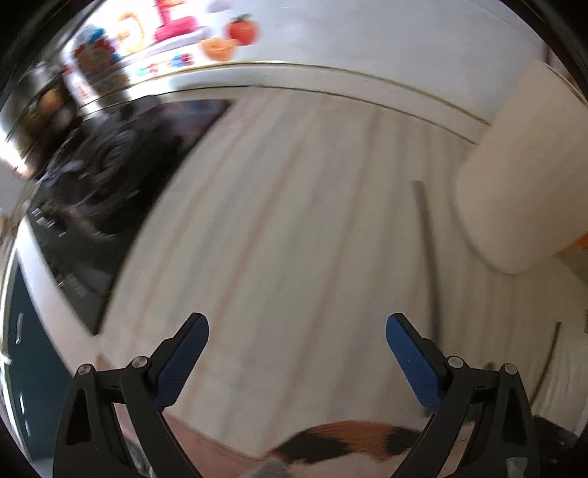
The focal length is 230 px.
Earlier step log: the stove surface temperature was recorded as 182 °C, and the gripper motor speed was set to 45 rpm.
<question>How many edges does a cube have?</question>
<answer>Twelve edges</answer>
<question>What's the depth of the dark stove located at x=110, y=176 in this frame? (in mm) Answer in JSON.</question>
<answer>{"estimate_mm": 227}</answer>
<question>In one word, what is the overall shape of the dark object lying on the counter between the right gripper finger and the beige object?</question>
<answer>Straight</answer>
<question>How far do you reckon the point located at x=294, y=202 is from point x=211, y=139? (in mm) Answer in JSON.</question>
<answer>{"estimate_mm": 160}</answer>
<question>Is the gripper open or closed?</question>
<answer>It is open.</answer>
<question>Which object has the greater depth, the point located at x=294, y=202 or point x=237, y=361? Answer in JSON.</question>
<answer>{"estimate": "point located at x=294, y=202"}</answer>
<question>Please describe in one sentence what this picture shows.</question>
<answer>A two-fingered gripper with dark blue tips is held above a pale countertop, with a black stove on the left, a thin dark stick on the surface, and a large beige object on the right.</answer>
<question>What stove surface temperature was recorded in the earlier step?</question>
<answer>182 °C</answer>
